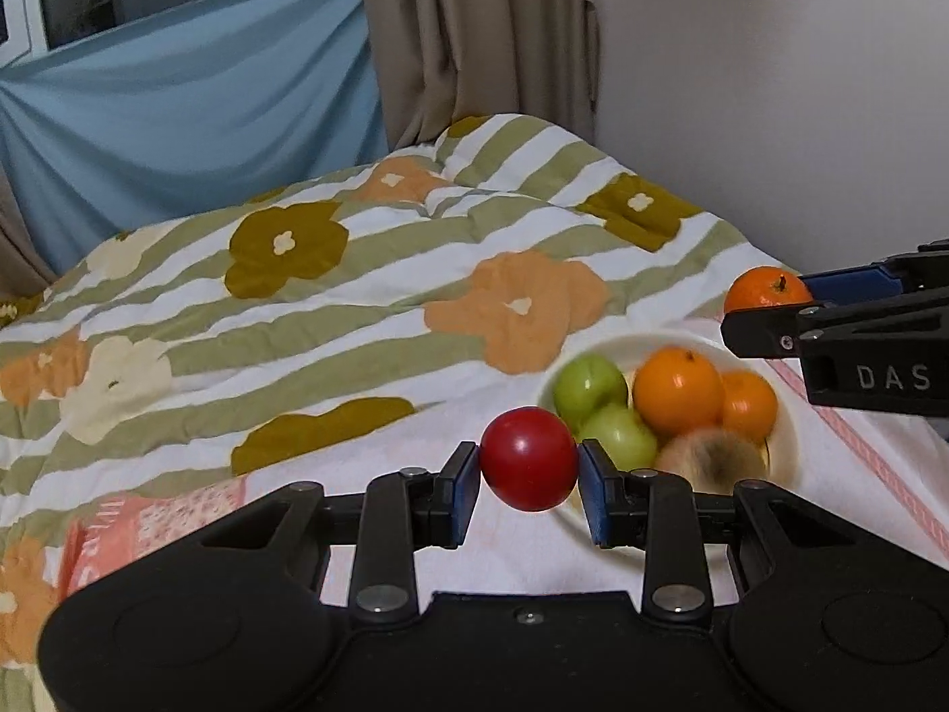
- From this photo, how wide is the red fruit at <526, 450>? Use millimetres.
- A grasp on the red fruit at <526, 450> requires a jaw opening of about 28 mm.
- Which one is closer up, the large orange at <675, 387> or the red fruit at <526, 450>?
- Between the large orange at <675, 387> and the red fruit at <526, 450>, the one closer to the camera is the red fruit.
